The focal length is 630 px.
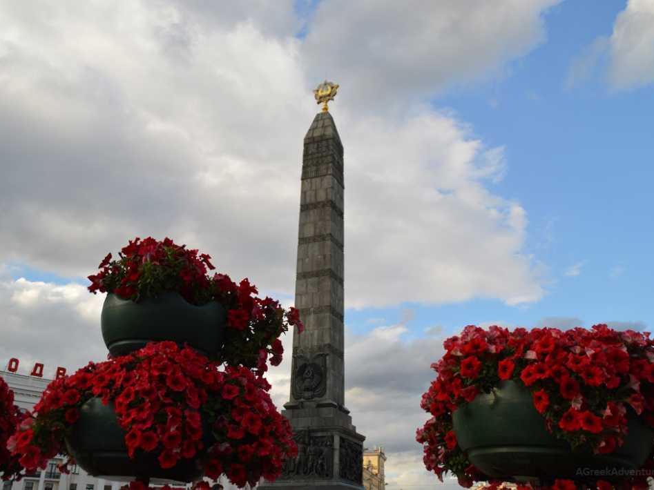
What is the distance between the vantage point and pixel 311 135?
73.2 feet

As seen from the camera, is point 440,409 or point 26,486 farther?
point 26,486

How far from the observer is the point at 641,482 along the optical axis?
12.6ft

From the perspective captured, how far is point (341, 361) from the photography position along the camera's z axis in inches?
759

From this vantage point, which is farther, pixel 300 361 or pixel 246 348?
pixel 300 361

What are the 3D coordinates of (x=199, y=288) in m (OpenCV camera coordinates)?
(-0.93, 0.32, 4.66)

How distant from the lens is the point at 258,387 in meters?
4.57

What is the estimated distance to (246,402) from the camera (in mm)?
4285

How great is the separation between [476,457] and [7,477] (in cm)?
434

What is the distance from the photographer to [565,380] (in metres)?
3.49

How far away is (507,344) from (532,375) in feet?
1.26

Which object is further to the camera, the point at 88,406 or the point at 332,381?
the point at 332,381

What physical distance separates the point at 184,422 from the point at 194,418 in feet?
0.20

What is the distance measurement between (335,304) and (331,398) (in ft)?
9.85

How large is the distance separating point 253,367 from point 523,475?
7.24 ft

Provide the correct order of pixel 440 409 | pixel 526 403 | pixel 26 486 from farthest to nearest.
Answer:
pixel 26 486
pixel 440 409
pixel 526 403

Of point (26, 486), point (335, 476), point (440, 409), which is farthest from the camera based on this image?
point (26, 486)

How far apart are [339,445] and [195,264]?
45.1 feet

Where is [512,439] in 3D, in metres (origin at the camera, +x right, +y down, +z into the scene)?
(1.03, 1.08, 3.51)

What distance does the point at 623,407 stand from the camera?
11.3ft

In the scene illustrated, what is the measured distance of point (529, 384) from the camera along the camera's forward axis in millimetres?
3550

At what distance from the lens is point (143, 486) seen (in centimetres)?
396

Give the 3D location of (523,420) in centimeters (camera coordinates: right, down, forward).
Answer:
(109, 98, 350)
